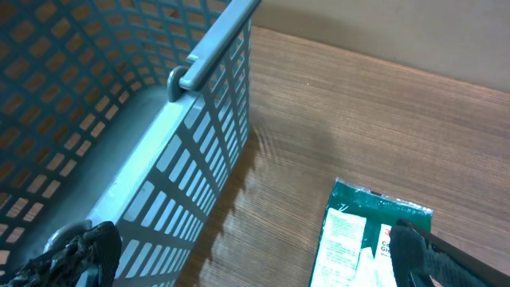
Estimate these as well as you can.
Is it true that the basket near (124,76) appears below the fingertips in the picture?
No
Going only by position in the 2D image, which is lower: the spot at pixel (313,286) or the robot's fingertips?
The spot at pixel (313,286)
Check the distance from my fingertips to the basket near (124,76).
0.436 metres
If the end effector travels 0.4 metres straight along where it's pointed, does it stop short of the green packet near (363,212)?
No
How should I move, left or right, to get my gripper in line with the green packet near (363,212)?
Right
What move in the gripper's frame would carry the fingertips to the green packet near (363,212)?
0.150 metres right / 0.171 metres down / 0.210 metres forward
